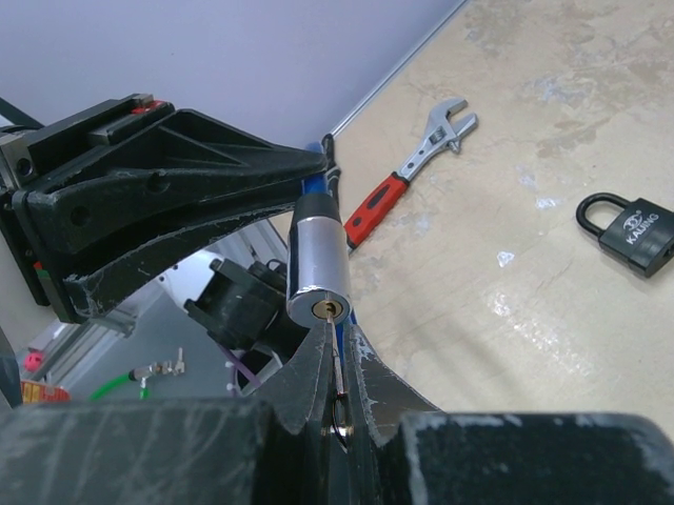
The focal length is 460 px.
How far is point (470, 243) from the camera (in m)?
0.491
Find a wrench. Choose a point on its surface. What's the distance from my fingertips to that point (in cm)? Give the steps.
Where the fingertips would meet: at (339, 339), depth ≈ 14.8 cm
Wrench: at (443, 134), depth ≈ 55.9 cm
Ahead = object depth − fingertip depth = 55.9 − 14.8 = 41.1 cm
Right of the fingertips ≈ 12.2 cm
Down from the fingertips ≈ -17.9 cm
Distance = √(ahead² + right² + down²) = √(41.1² + 12.2² + (-17.9)²) = 46.5 cm
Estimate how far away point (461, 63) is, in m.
0.613
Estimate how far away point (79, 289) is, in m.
0.172
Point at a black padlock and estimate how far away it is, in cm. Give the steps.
Position in the image: (648, 231)
Opposite edges: (611, 255), (648, 201)
Size in the image = √((648 − 611)² + (255 − 201)²) = 65 px
Actual size ≈ 5.5 cm
Depth = focal length × actual size ÷ size in the image = 460 × 5.5 ÷ 65 = 38.9 cm
